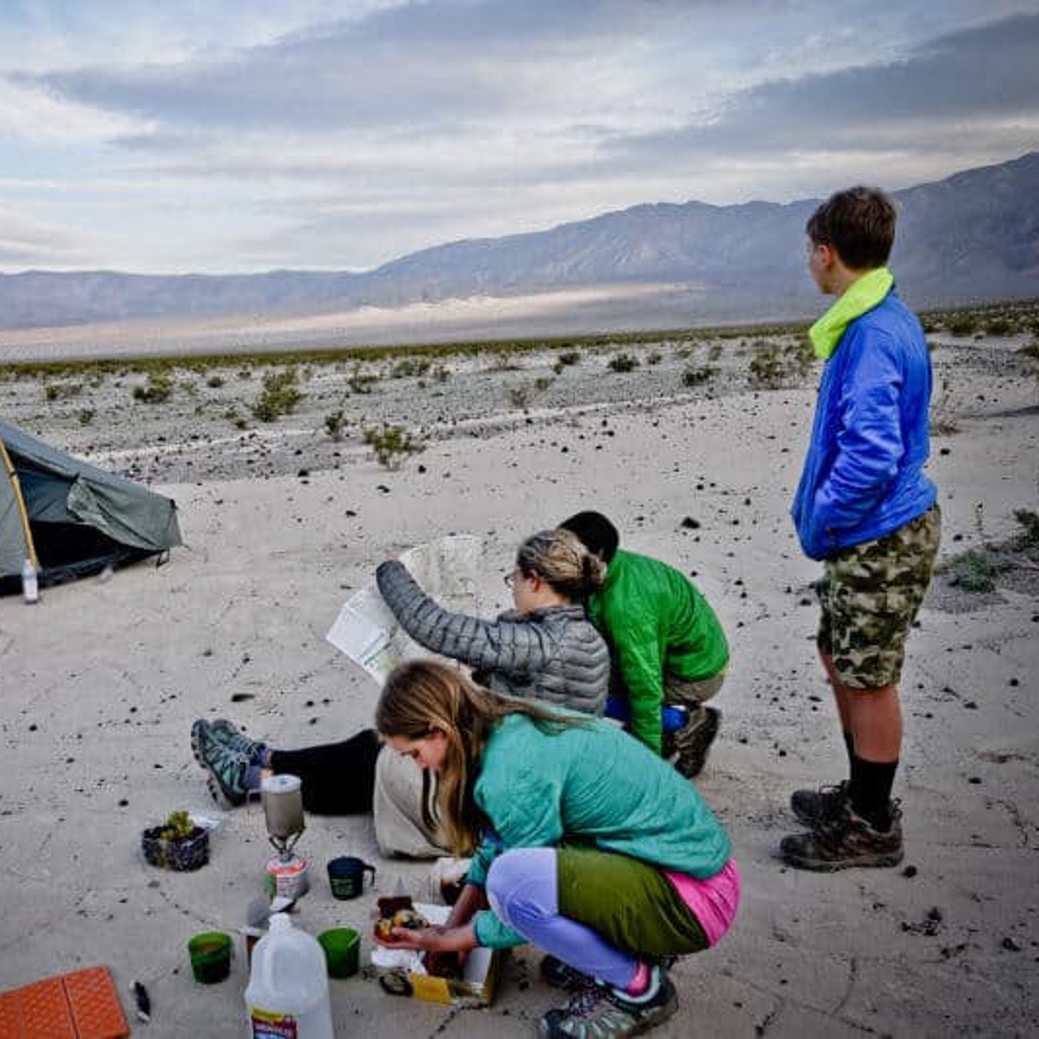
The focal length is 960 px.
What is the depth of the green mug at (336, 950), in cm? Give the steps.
Edge pixels: (339, 926), (339, 979)
Physical size ≈ 18.6 cm
Apparent size = 979 - 926 = 53 px
Distance from the camera = focal length × physical size / apparent size = 960 × 18.6 / 53 = 336.9 cm
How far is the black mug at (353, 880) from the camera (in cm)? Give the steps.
Edge pixels: (326, 870), (375, 870)
Physical size ≈ 19.9 cm
Apparent size = 375 - 326 = 49 px
Distance from the camera = focal length × physical size / apparent size = 960 × 19.9 / 49 = 389.9 cm
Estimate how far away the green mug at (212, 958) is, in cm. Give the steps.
Edge pixels: (209, 931), (209, 985)
Physical size ≈ 19.1 cm
Apparent size = 985 - 931 = 54 px
Distance from the camera = focal length × physical size / apparent size = 960 × 19.1 / 54 = 339.6 cm
